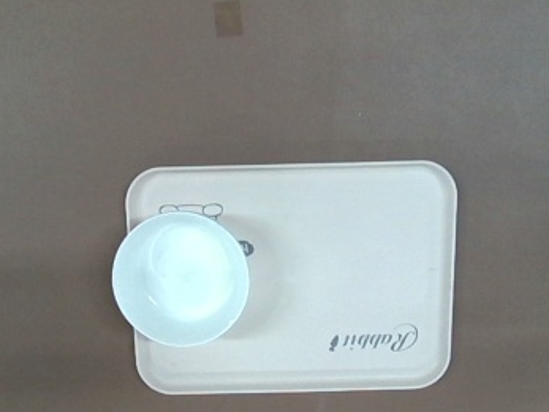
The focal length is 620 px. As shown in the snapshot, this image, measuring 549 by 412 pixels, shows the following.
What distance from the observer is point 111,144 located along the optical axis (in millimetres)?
570

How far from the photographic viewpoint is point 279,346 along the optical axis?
1.940ft

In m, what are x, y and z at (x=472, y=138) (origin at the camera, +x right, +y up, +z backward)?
(0.181, 0.060, -0.585)

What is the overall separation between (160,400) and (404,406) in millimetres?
245

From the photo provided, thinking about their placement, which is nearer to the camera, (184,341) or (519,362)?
(184,341)

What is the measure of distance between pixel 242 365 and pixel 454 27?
366 mm

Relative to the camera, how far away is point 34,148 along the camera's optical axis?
0.57 meters

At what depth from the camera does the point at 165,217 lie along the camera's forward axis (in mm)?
532

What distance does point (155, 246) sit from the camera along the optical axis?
0.56 meters

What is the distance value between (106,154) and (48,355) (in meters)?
0.21

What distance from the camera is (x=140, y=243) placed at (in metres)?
0.54

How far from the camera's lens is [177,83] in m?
0.57

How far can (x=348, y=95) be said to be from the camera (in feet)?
1.89

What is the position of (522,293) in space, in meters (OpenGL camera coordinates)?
(0.240, -0.086, -0.600)

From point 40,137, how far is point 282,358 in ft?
1.02

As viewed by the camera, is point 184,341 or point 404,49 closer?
point 184,341

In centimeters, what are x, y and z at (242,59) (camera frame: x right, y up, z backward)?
(-2.9, 13.0, -57.0)

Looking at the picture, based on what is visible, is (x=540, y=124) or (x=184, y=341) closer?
(x=184, y=341)

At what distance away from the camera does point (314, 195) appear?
0.58m

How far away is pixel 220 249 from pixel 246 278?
0.132 ft

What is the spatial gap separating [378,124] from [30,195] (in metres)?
0.33
